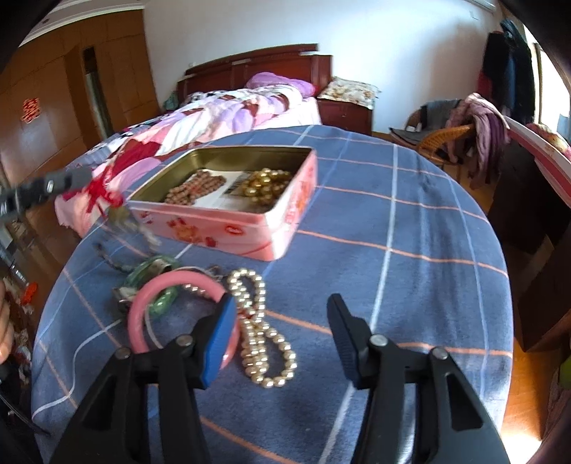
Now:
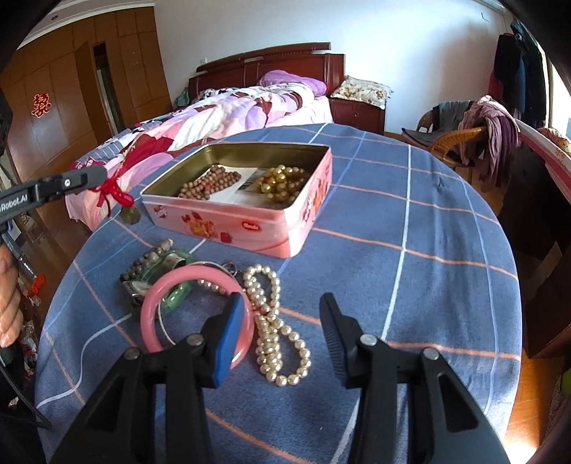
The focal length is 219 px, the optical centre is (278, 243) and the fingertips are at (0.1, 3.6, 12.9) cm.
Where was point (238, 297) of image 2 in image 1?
[230, 298]
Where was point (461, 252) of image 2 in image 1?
[448, 250]
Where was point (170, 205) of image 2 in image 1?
[156, 211]
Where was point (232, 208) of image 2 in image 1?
[215, 213]
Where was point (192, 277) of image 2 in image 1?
[177, 282]
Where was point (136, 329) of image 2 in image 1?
[124, 335]
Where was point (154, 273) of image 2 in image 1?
[141, 278]
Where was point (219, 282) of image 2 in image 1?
[204, 287]
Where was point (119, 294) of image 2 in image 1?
[108, 301]
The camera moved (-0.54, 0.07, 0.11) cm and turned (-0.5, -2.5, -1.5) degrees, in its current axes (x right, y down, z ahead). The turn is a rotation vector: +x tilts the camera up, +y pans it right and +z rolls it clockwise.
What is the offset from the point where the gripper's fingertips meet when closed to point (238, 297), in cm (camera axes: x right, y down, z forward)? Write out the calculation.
Same point in image 1: (230, 298)
Lens distortion: small
Without the rotation = (230, 298) rotated by (0.5, 2.5, 1.5) degrees = (239, 294)
Shift in y = 294 - 297 = -3 px, too small to triangulate
Depth by eye ≈ 10.6 cm
Right of the camera = (x - centre x) * depth / focal length = (238 - 278) * 10.6 / 219 = -1.9 cm
Down from the camera = (y - centre y) * depth / focal length = (297 - 243) * 10.6 / 219 = 2.6 cm
From the fingertips = (right, down, depth) - fingertips = (-1.9, 2.6, 10.6) - (0.1, 3.6, 12.9) = (-2.0, -1.0, -2.3) cm
Between the fingers? maybe
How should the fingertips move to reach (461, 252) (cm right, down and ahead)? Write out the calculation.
Same point in image 1: (448, 250)
Lens distortion: too large to triangulate
Depth by eye ≈ 15.0 cm
Right of the camera ≈ 16.9 cm
Down from the camera ≈ 0.8 cm
From the fingertips = (right, down, depth) - fingertips = (16.9, 0.8, 15.0) - (0.1, 3.6, 12.9) = (16.8, -2.8, 2.1) cm
Between the fingers? no
